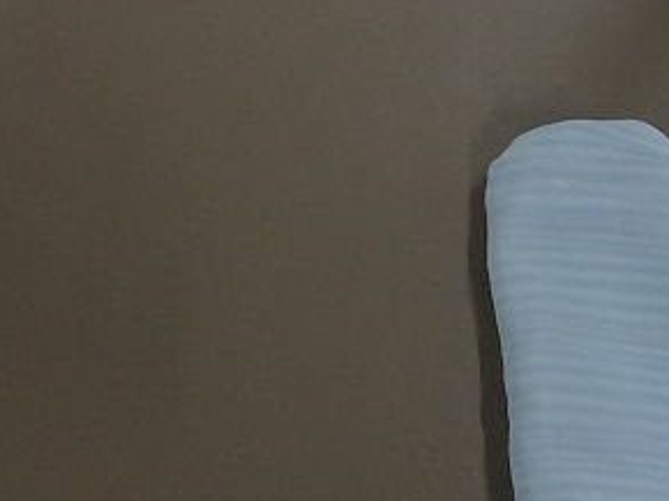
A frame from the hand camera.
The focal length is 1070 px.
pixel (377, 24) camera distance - 359 millimeters.
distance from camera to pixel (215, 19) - 345 millimeters.
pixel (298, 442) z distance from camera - 303 millimeters.
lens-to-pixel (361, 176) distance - 336 millimeters.
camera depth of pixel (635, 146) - 361 millimeters.
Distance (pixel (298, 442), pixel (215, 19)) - 136 millimeters.
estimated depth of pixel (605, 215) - 349 millimeters.
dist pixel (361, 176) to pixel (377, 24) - 58 millimeters.
